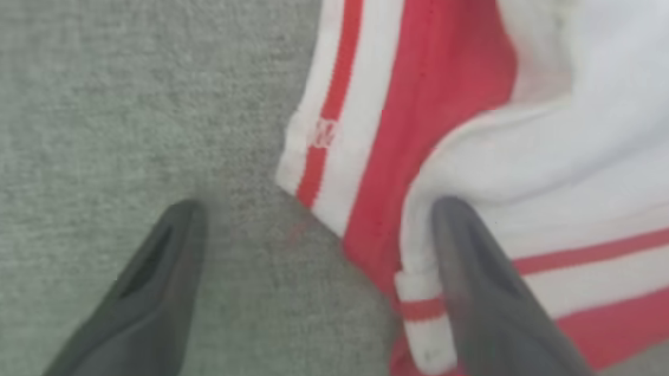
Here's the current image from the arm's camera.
From the look of it, pixel x=404, y=361 is 12 cm from the camera.
The depth of pixel x=393, y=129 is 11 cm.
Measured from the camera, pixel x=151, y=11 is 11 cm away.
The real-world distance between pixel x=151, y=11 and pixel x=460, y=292 is approximately 8 cm.
